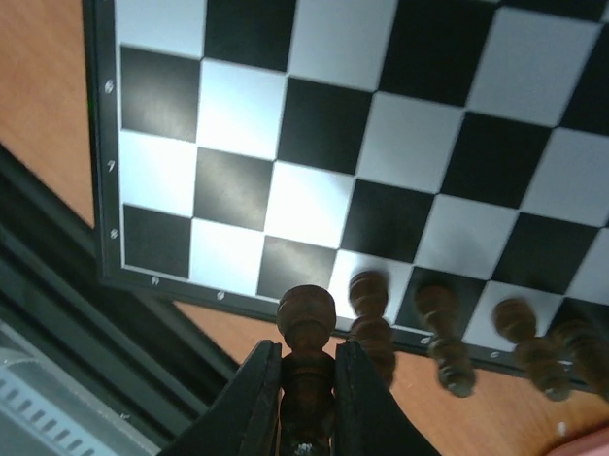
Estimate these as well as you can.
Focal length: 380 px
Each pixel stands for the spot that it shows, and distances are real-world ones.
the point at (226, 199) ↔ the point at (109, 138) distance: 0.053 m.
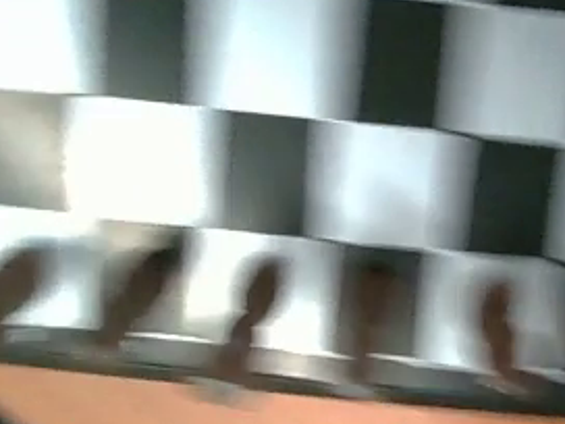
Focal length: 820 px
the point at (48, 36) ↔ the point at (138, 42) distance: 0.022 m.
